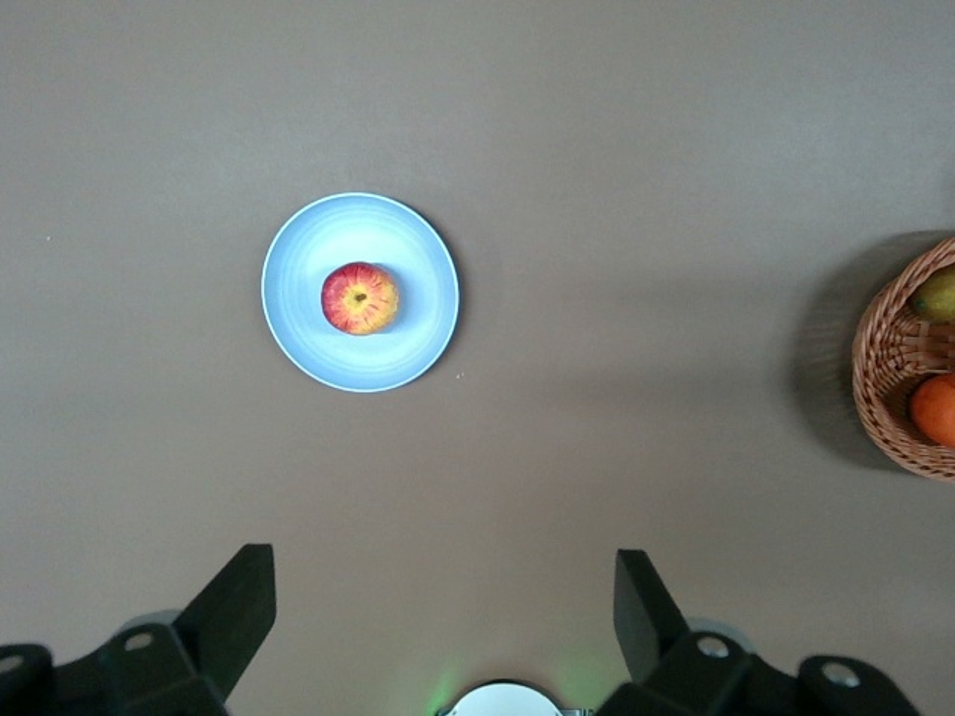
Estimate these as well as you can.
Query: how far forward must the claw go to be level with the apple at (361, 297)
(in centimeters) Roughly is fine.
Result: 38 cm
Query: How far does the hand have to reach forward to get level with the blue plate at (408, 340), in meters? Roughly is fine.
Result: 0.44 m
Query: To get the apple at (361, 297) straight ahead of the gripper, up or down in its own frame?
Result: up
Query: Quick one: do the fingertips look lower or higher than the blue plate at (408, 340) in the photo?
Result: lower
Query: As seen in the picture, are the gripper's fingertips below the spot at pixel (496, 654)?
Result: no
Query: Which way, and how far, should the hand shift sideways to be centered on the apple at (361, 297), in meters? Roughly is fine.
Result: left: 0.10 m
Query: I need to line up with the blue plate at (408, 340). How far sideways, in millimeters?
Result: left: 67 mm
